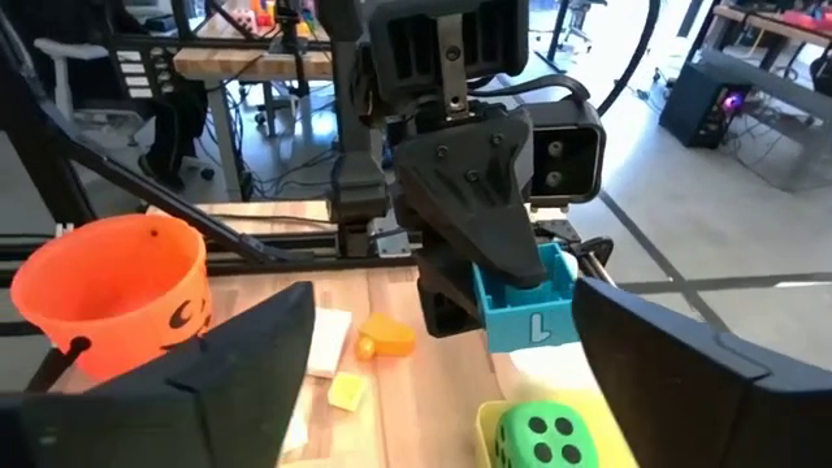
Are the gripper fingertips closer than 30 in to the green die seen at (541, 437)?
yes
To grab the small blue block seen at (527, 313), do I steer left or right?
Going by the photo, right.
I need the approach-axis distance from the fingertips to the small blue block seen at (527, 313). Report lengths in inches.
Estimated 0.8 in.
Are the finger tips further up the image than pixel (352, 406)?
Yes.
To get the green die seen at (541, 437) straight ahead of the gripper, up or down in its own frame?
Move the gripper down.
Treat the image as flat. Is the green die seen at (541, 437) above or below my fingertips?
In the image, the green die seen at (541, 437) is below the fingertips.
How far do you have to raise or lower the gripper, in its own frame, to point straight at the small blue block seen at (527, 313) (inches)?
0.6 in down relative to the gripper axis.
